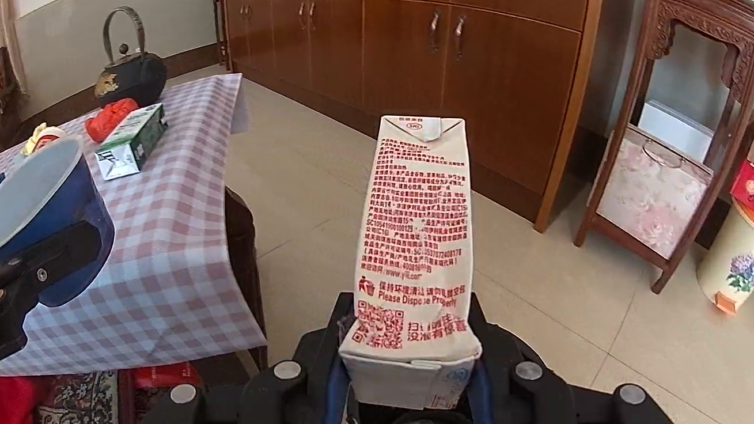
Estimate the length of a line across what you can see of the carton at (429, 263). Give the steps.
Real span: about 3.3 cm
Edge pixels: (356, 260), (472, 265)
Apparent span = sqrt((472 - 356)^2 + (265 - 260)^2) = 116 px
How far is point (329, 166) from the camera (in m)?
1.191
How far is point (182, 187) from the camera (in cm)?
28.9
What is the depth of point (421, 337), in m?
0.083
